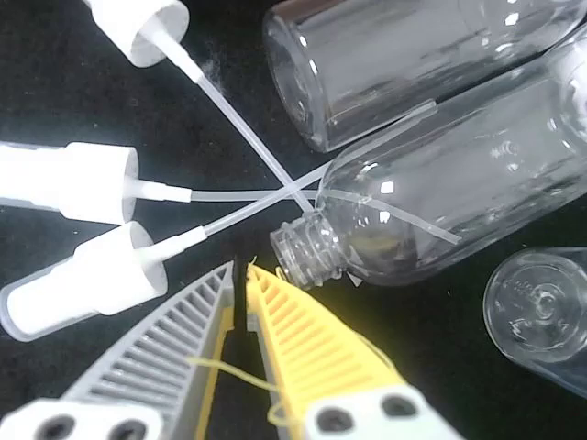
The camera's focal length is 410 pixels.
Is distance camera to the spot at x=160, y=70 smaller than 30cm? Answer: yes
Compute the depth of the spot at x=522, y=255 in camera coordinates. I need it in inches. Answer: roughly 6.4in
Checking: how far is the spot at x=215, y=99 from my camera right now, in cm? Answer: roughly 18.1cm
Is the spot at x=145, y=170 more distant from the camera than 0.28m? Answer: no
